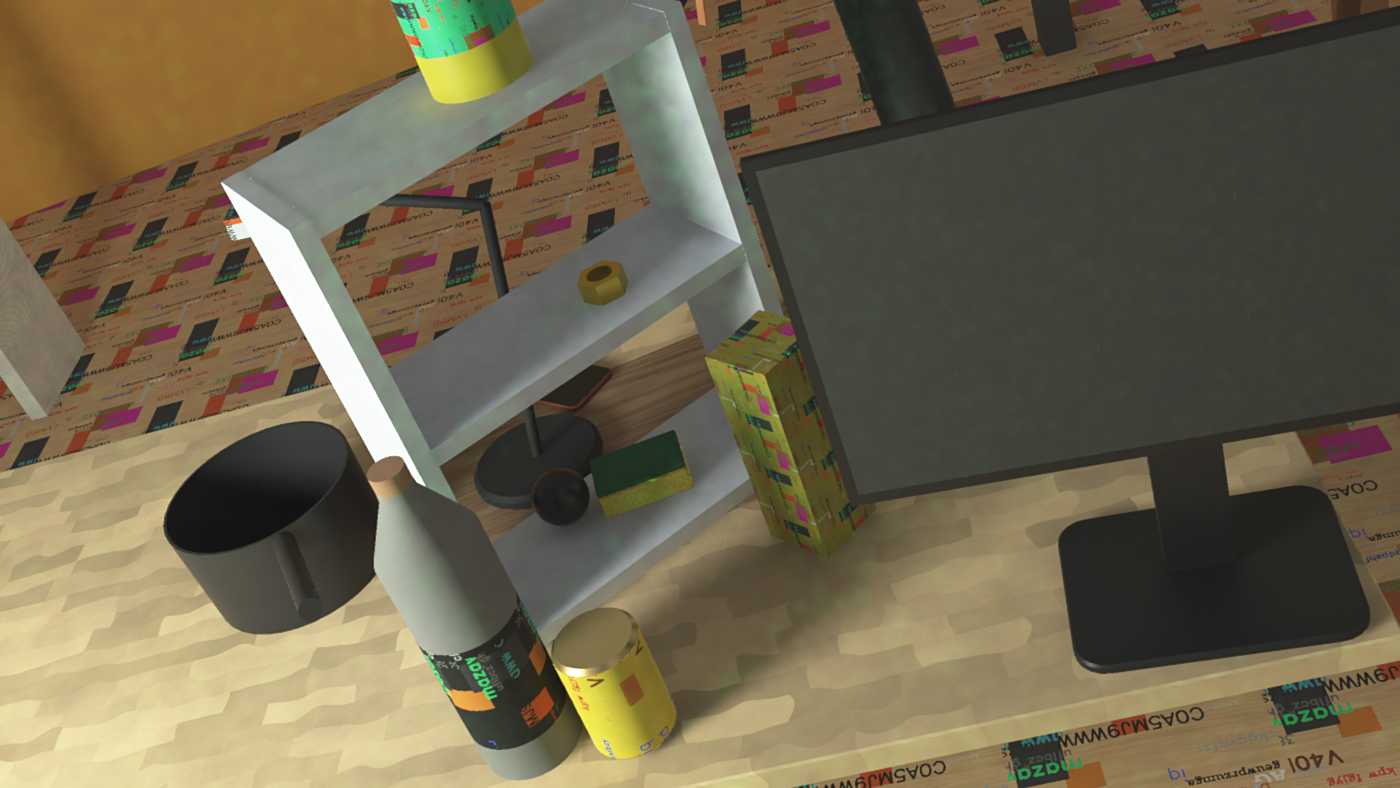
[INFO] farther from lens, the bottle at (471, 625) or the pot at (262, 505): The pot.
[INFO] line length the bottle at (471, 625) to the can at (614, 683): 0.4 feet.
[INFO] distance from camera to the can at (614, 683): 4.0 feet.
